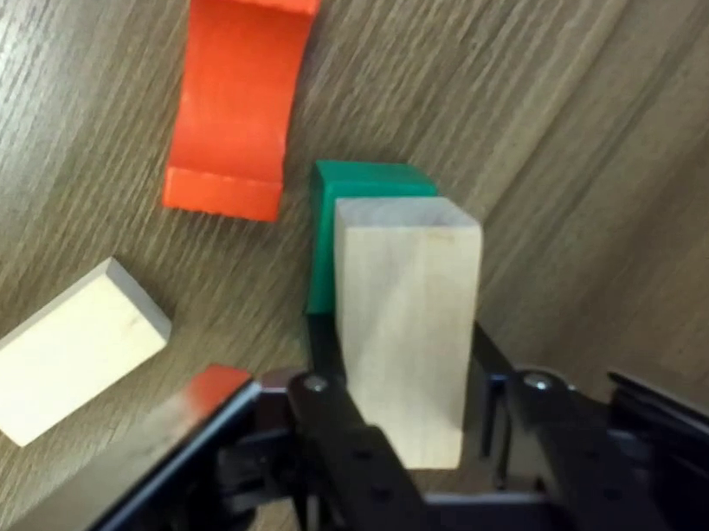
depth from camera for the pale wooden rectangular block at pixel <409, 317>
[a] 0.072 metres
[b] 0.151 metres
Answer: [b] 0.151 metres
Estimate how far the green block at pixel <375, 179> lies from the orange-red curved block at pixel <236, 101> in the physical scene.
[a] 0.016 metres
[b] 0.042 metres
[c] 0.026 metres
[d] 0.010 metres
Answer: [b] 0.042 metres
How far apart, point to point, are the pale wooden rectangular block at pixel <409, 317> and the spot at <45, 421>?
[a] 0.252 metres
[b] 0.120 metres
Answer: [b] 0.120 metres
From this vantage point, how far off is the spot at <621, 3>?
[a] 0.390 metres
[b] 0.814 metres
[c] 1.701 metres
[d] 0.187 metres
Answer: [d] 0.187 metres
